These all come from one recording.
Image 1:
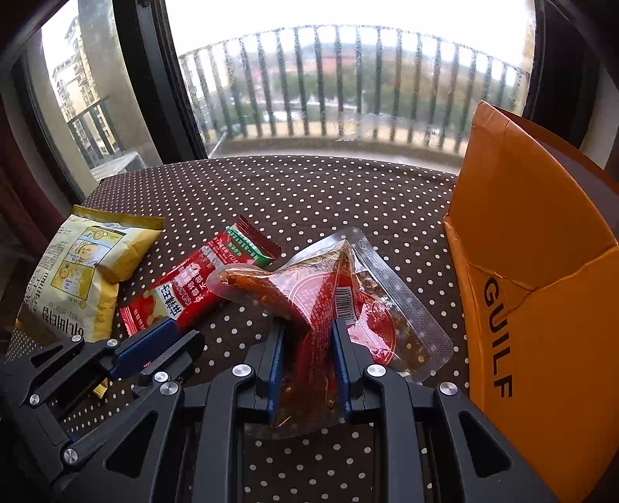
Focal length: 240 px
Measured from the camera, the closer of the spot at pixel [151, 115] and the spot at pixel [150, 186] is the spot at pixel [150, 186].
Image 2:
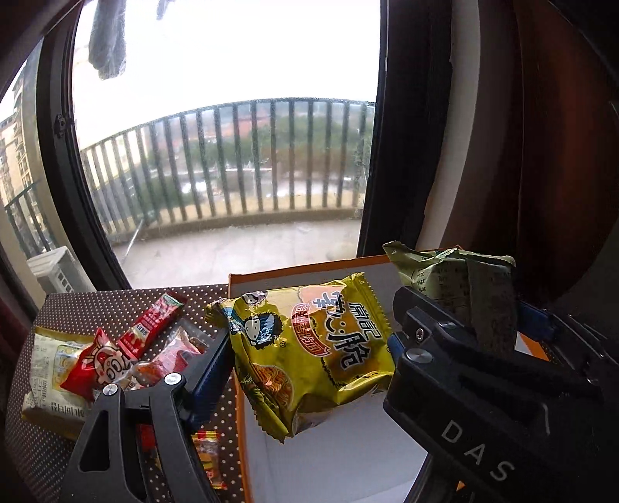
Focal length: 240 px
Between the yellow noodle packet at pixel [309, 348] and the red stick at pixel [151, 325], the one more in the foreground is the yellow noodle packet.
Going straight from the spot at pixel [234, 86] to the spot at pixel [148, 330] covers four hundred twenty-five millimetres.
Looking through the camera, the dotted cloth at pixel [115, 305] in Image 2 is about three hundred seven millimetres away.
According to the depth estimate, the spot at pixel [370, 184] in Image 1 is two hundred twenty-two millimetres from the camera.
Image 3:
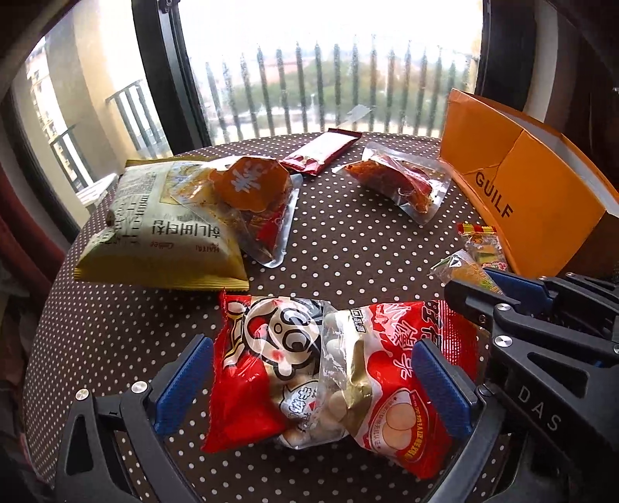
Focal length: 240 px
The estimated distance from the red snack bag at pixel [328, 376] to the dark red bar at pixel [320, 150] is two hundred sixty-nine millimetres.
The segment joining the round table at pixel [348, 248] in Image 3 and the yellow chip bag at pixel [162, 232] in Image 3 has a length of one hundred forty-six millimetres.
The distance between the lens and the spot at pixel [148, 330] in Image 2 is two hundred seventy millimetres.
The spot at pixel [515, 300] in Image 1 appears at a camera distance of ninety-one millimetres.
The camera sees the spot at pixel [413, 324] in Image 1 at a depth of one hundred thirty-four millimetres.
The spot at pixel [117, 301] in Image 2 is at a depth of three hundred thirteen millimetres.
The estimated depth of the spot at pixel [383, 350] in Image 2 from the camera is one hundred three millimetres.
